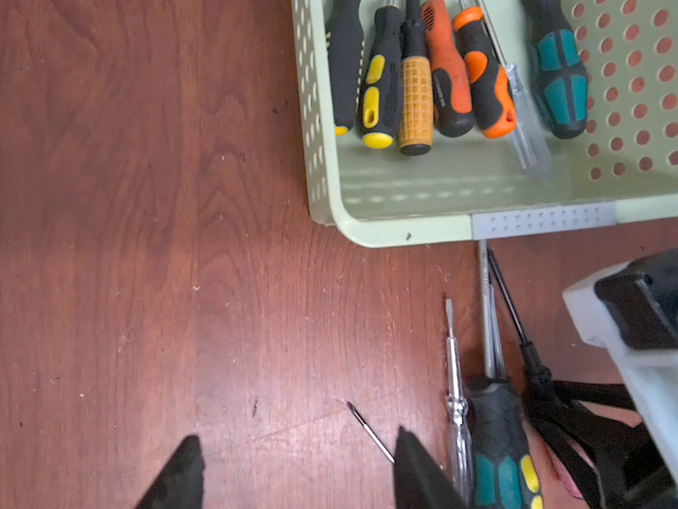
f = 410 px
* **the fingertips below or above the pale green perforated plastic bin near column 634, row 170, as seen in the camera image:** below
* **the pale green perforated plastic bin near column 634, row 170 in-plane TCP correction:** 20.3 cm to the right and 0.2 cm up
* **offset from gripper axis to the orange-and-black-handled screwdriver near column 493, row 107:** 12.5 cm to the right and 3.0 cm up
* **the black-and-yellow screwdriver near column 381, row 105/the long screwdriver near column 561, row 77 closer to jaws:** the black-and-yellow screwdriver
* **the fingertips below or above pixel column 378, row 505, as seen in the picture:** above
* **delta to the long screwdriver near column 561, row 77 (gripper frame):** 17.2 cm to the right, 4.6 cm up and 21.0 cm forward
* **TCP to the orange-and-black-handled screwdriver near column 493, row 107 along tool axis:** 19.8 cm
